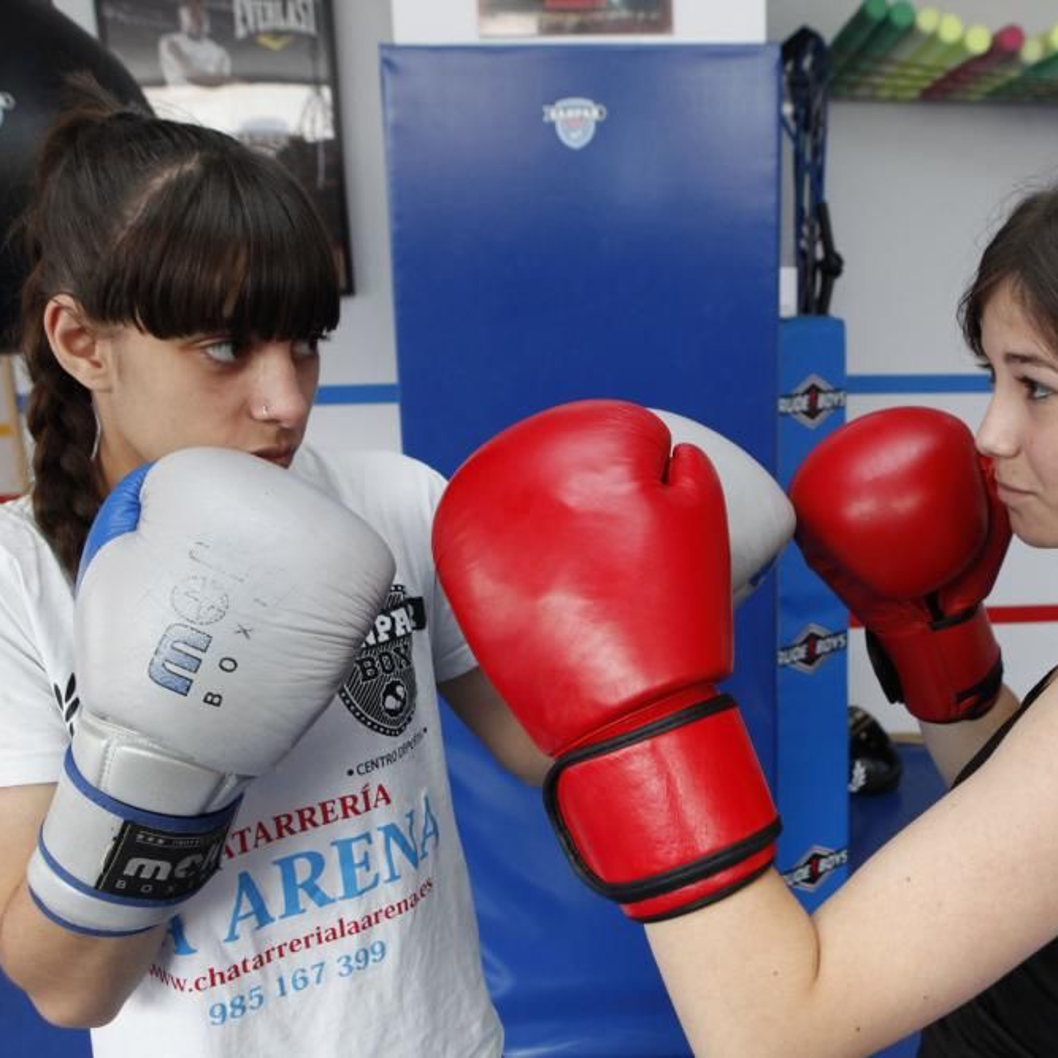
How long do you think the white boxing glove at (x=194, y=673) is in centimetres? roughly 26 cm
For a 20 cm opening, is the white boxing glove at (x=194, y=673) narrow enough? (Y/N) Y
